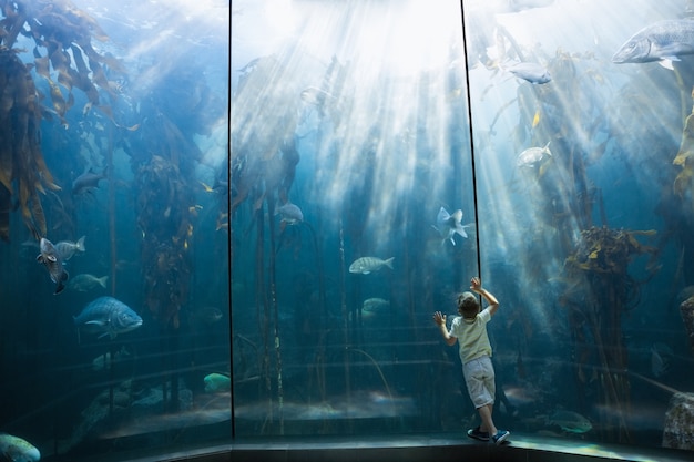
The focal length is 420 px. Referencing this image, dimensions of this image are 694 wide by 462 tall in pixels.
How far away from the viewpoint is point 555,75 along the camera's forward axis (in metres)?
6.32

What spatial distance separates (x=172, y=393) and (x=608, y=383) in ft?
19.4

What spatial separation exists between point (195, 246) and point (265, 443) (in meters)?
3.45

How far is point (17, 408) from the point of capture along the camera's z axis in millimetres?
5105

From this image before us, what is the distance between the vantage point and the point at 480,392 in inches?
130

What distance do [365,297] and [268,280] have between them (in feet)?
8.17

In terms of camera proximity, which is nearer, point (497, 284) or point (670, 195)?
point (670, 195)

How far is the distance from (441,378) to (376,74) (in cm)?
558

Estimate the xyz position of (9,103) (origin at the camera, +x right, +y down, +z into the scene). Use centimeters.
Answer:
(-379, -143, 469)

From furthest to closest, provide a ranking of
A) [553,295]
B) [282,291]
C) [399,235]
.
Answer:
[399,235] → [282,291] → [553,295]

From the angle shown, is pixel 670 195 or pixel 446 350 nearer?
pixel 670 195

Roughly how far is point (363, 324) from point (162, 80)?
5402mm

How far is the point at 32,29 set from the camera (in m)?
5.10

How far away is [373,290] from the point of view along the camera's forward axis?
899 centimetres

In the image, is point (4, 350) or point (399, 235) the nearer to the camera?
point (4, 350)

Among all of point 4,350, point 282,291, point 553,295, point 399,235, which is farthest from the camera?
point 399,235

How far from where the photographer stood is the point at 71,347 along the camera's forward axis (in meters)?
6.21

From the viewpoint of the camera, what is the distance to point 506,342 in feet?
20.9

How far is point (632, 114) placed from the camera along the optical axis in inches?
237

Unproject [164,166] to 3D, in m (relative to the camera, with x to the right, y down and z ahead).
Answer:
(-2.85, -1.01, 6.53)

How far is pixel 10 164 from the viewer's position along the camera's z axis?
4.59m

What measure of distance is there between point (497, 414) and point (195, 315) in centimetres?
458

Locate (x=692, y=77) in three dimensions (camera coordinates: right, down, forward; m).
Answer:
(4.44, -1.98, 5.36)
